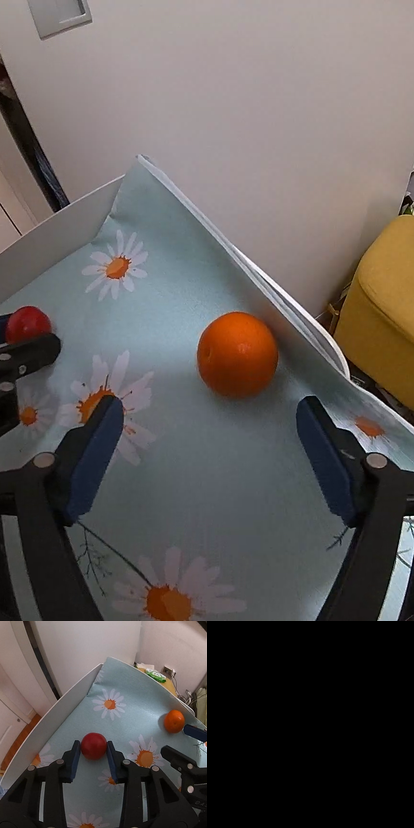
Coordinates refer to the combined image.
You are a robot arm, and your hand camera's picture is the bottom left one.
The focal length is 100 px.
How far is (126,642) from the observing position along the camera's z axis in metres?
0.399

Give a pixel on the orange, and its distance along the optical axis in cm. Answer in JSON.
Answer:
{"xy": [174, 721], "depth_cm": 11.7}

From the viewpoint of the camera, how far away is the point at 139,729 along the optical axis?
5.52 inches

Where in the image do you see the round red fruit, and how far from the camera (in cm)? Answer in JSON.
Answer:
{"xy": [93, 746], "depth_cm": 10.4}

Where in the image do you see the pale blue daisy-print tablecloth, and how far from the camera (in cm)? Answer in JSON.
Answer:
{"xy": [134, 697], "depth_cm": 15.2}

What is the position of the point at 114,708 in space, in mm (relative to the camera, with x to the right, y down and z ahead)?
(17, -24, 153)

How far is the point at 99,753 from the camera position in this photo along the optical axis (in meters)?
0.106

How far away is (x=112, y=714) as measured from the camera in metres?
0.149

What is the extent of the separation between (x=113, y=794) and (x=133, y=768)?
0.062 metres

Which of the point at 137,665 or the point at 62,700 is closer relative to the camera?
the point at 62,700

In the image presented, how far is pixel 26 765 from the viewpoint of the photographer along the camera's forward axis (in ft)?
0.327

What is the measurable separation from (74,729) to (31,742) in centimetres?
6.3

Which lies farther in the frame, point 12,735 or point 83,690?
point 12,735

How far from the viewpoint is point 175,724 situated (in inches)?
4.57

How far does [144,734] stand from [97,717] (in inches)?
2.98

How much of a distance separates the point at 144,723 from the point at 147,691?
51mm

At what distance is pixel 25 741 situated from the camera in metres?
0.087

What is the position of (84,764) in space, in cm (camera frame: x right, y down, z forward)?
(-2.3, 5.2, 11.8)

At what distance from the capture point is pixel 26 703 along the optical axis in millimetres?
790

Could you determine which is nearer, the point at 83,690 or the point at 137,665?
the point at 83,690
